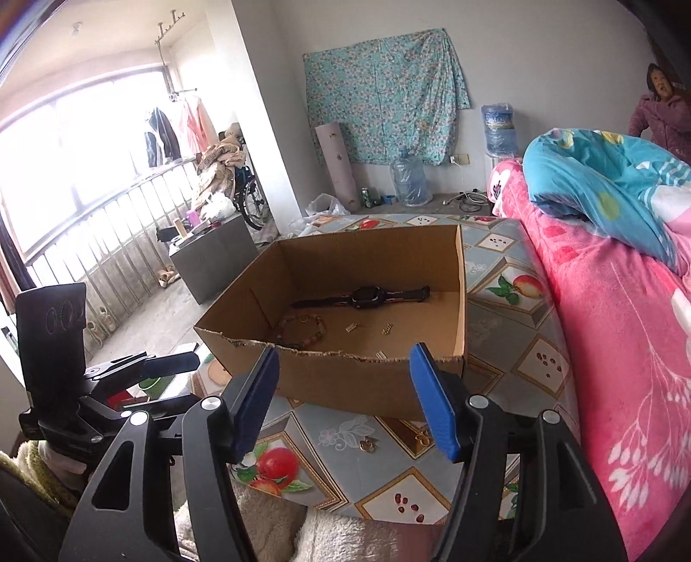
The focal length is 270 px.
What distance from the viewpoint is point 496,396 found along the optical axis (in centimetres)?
22.8

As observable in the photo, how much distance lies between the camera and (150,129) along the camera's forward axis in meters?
1.65

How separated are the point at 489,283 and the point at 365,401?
0.27 m

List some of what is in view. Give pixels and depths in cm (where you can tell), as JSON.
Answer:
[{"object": "black watch", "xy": [367, 297], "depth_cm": 41.1}, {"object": "grey cabinet", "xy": [211, 259], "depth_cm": 157.7}, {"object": "beaded bracelet", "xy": [302, 330]}, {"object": "open cardboard box", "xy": [345, 381], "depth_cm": 22.8}]

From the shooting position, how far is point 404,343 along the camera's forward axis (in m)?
0.34

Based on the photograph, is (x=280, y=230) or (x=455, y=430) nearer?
(x=455, y=430)

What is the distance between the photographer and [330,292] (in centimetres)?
47.1

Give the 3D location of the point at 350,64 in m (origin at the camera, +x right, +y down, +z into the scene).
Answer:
(0.064, -1.811, 1.609)

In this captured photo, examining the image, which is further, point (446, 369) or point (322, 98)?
point (322, 98)

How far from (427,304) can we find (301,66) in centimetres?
241.9

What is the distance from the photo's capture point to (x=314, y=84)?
5.926ft

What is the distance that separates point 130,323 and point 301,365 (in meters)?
2.40

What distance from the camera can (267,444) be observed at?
0.26 metres

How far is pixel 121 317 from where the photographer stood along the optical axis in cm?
184.9

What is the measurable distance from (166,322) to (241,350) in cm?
175.1

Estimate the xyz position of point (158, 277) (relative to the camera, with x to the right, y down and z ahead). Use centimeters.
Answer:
(-183.7, -9.3, 220.1)

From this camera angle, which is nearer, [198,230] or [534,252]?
[534,252]

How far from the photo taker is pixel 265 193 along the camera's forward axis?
200.9 centimetres
